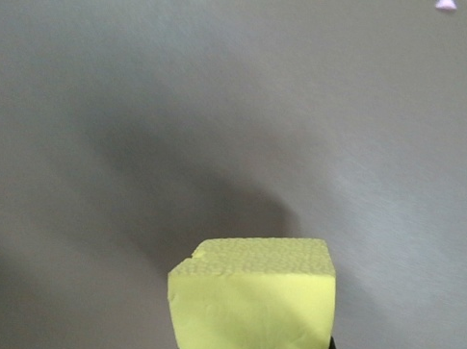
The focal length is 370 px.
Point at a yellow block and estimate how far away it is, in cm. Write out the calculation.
Location: (252, 299)
Edges: (176, 337), (329, 337)
Size in pixels = 329 − 176 = 153 px
Real size ≈ 5.1 cm
Distance = focal length × real size / size in pixels = 370 × 5.1 / 153 = 12.3 cm
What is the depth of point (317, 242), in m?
0.164
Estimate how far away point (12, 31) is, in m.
0.216
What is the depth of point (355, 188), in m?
0.224
